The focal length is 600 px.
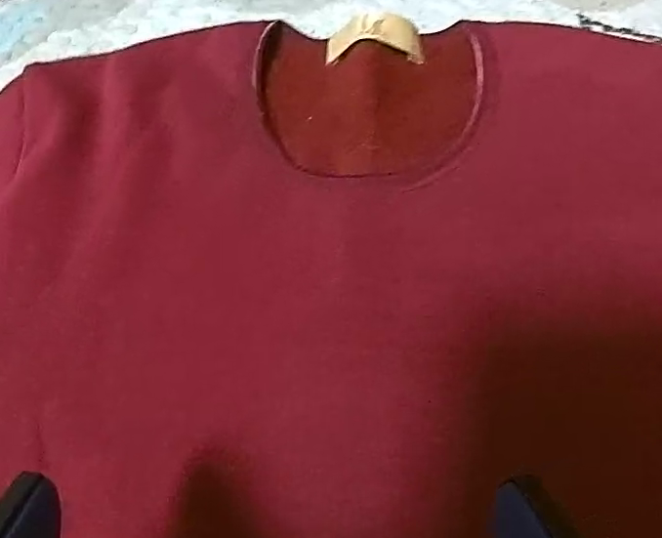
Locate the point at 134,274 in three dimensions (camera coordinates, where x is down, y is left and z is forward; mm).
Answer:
(2, 67, 198)

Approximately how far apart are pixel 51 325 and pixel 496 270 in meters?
0.146

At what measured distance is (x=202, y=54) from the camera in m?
0.259

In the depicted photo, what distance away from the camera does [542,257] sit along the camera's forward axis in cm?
18.3

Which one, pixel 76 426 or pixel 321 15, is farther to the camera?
pixel 321 15

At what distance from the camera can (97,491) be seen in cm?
15.1

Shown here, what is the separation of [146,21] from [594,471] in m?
0.316

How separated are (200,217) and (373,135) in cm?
7.2

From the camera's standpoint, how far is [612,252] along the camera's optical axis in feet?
0.587

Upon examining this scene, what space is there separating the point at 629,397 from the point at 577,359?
19mm

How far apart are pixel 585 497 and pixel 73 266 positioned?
18.1 centimetres

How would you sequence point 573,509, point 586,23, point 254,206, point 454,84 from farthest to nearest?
1. point 586,23
2. point 454,84
3. point 254,206
4. point 573,509

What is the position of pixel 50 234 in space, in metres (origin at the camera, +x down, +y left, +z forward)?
(-0.014, 0.107, 0.213)

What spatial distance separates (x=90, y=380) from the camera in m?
0.173

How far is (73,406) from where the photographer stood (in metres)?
0.167

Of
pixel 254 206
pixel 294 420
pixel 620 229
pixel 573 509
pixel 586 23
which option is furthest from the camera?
pixel 586 23

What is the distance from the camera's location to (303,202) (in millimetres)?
210

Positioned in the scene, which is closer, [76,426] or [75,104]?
[76,426]

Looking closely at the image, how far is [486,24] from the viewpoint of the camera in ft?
0.832

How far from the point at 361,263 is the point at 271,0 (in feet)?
0.642

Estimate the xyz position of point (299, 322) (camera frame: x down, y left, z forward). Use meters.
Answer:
(0.016, 0.009, 0.180)

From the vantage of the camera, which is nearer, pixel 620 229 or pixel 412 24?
pixel 620 229

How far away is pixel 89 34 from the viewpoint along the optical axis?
0.321 meters
